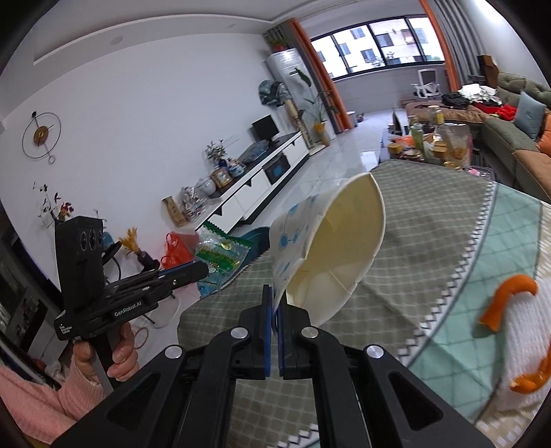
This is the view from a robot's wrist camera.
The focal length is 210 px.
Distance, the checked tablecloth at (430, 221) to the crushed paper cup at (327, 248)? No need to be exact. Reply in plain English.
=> Just about 14 cm.
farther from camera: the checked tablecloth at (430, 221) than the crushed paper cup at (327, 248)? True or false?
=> True.
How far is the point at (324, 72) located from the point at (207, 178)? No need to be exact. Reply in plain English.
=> Approximately 252 cm.
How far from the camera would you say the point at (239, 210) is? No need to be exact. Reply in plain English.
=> The point at (239, 210) sits about 179 cm away.
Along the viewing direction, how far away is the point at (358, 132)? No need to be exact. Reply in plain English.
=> 272 cm.
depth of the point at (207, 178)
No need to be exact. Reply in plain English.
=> Maybe 180 cm.
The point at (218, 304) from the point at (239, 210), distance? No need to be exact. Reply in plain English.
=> The distance is about 160 cm.
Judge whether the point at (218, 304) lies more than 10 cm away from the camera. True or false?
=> True.
